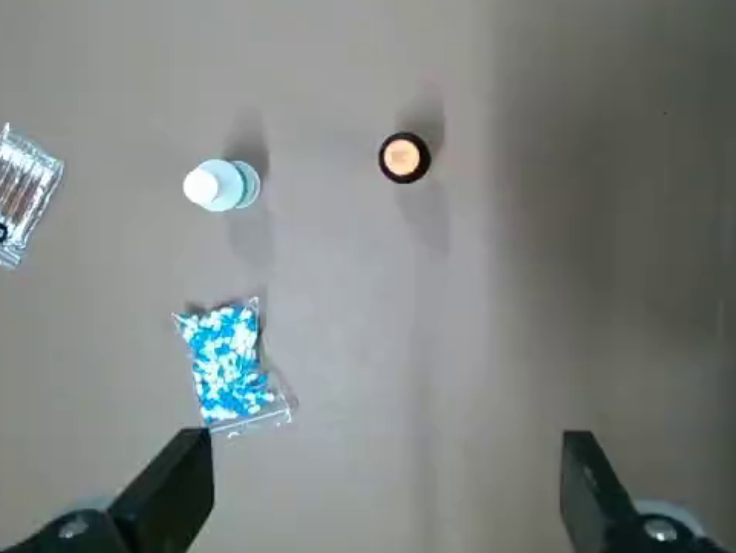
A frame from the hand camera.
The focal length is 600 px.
TCP to the small white bottle along tool axis: 0.357 metres.
the small white bottle lateral side: Left.
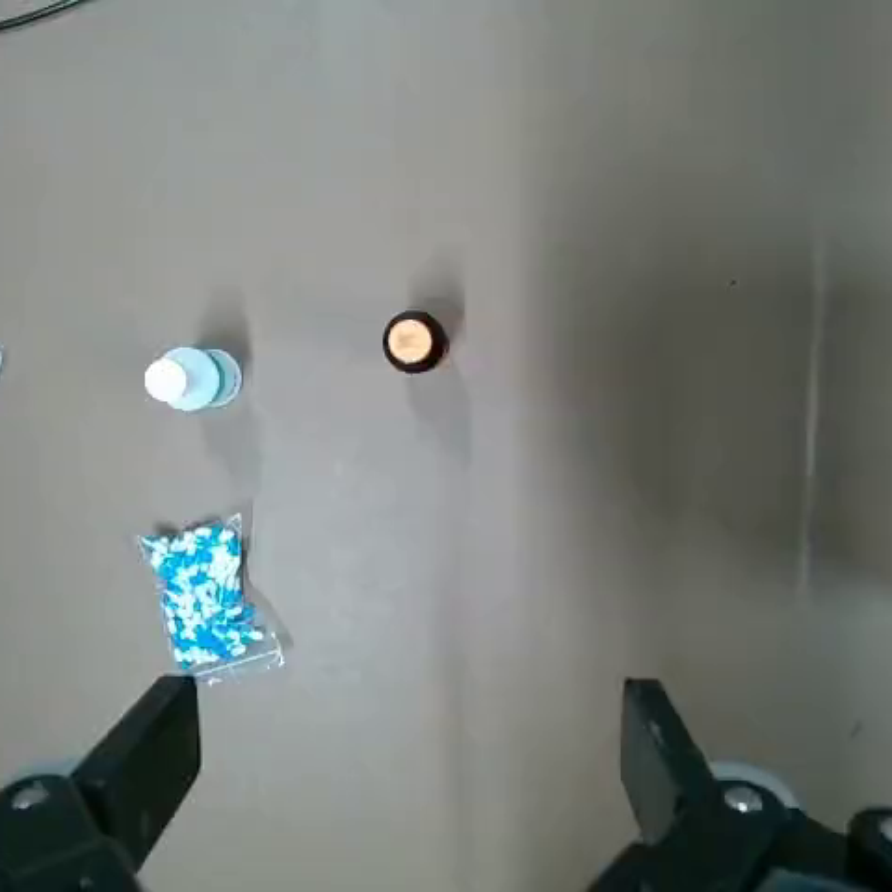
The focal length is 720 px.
TCP to the small white bottle along tool axis: 0.357 metres.
the small white bottle lateral side: Left.
